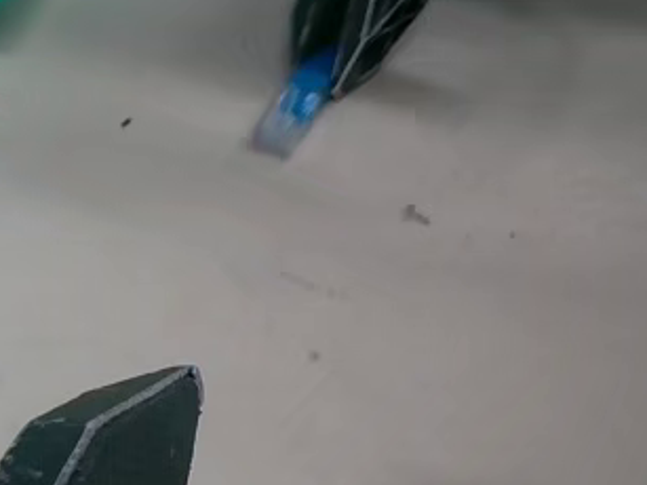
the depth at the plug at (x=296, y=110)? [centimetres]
23.3 cm.
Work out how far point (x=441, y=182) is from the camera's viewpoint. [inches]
Roughly 8.5 in.
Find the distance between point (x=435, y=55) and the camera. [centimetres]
24.7 cm, roughly.
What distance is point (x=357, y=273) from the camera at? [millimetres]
About 195 mm from the camera.
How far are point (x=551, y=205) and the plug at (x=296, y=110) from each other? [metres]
That's roughly 0.073 m.
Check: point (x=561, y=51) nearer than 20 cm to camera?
No.
